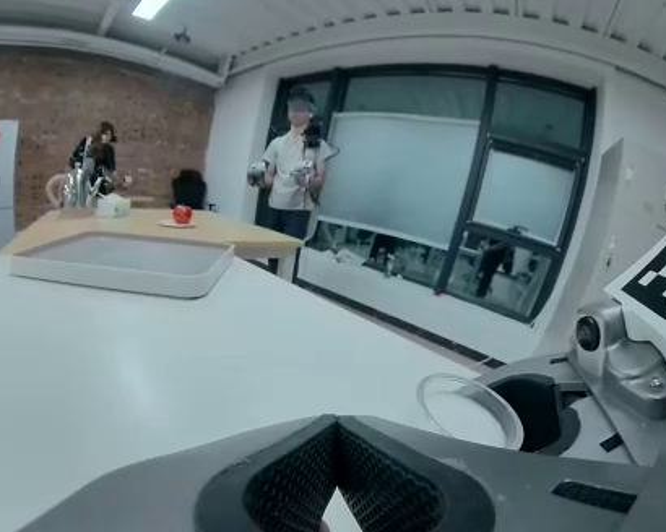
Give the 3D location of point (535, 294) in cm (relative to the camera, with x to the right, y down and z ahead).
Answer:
(175.6, 20.4, 178.2)

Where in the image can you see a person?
(291, 169)

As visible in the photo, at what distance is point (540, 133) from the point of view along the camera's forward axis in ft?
5.50

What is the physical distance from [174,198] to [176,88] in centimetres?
158.6

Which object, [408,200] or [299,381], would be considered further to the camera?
[408,200]

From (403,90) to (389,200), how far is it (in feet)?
4.01

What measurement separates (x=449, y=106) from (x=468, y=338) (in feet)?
7.23

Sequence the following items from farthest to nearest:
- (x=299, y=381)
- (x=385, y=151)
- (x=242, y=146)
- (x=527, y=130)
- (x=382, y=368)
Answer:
(x=242, y=146)
(x=385, y=151)
(x=527, y=130)
(x=382, y=368)
(x=299, y=381)

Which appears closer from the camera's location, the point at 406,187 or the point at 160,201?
the point at 406,187

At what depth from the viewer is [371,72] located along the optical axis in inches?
94.99

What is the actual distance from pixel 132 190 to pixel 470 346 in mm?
4328

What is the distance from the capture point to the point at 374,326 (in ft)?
1.14

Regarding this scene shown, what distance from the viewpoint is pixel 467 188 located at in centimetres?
197.1

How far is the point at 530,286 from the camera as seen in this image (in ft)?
5.92

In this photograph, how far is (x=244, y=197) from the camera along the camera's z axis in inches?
123.10

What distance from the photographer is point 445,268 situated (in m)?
2.14

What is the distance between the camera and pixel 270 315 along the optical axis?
0.32 metres

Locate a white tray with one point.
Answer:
[121, 265]

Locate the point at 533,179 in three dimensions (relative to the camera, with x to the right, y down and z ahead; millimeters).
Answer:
(1696, -786, 1738)
